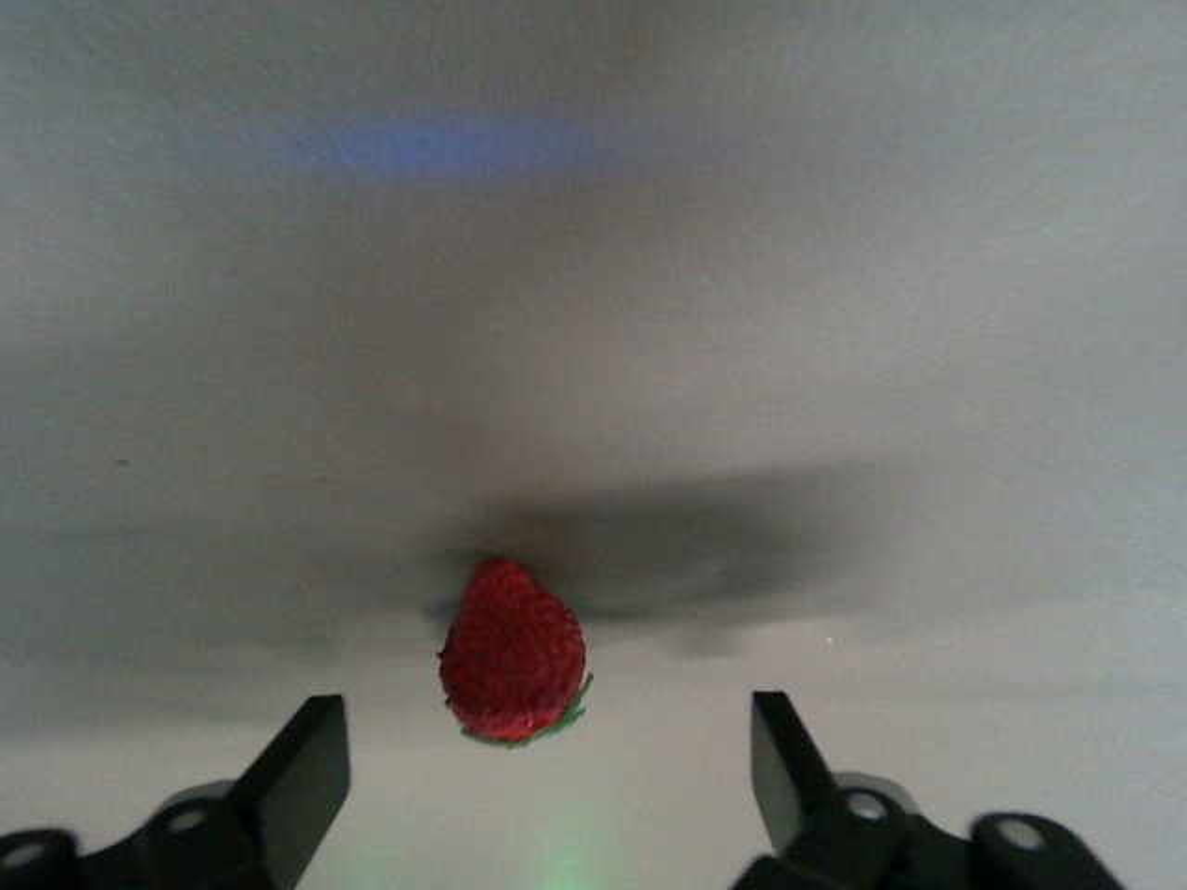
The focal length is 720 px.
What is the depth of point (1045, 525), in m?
0.150
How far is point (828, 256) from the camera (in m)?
0.110
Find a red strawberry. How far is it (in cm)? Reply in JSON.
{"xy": [512, 659], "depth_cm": 14.1}
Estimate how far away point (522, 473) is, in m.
0.138
